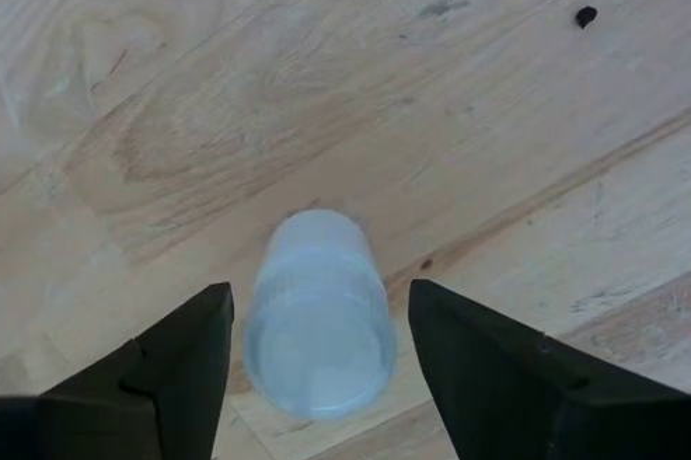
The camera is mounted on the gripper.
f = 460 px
the small white vial grasp width (inches) ... 1.2
the small white vial depth from viewpoint (inches) ... 3.8
